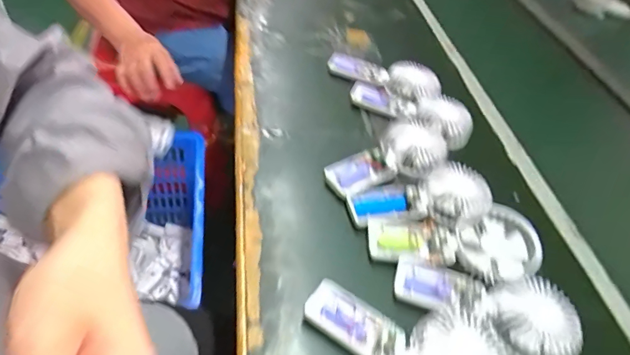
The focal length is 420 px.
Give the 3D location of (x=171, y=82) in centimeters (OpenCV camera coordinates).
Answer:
(-22.8, -15.1, 66.2)

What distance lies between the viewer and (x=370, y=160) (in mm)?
558

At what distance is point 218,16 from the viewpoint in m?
0.943

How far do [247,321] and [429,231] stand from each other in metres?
0.229

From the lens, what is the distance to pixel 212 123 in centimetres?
113.1

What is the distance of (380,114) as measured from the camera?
643 mm

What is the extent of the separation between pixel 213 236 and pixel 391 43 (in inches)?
28.95

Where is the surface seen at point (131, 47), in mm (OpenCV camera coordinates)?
(-290, -205, 657)

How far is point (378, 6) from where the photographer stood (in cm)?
90.0

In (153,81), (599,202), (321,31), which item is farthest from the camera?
(599,202)

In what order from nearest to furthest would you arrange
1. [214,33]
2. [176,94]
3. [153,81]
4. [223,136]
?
[153,81]
[214,33]
[176,94]
[223,136]

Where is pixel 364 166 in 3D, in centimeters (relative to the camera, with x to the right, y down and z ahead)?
(6.6, -1.5, 55.7)

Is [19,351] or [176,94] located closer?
[19,351]

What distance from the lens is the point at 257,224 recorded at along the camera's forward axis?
1.582 feet

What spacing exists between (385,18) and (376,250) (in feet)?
2.032

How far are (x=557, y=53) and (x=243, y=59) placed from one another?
95.5 centimetres

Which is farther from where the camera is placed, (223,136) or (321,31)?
(223,136)

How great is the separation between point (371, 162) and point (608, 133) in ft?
3.410

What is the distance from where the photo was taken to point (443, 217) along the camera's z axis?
0.515 metres

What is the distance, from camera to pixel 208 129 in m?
1.130

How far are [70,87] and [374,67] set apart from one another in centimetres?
48.5

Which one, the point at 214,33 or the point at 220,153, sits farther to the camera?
the point at 220,153

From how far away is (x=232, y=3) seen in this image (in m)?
0.970
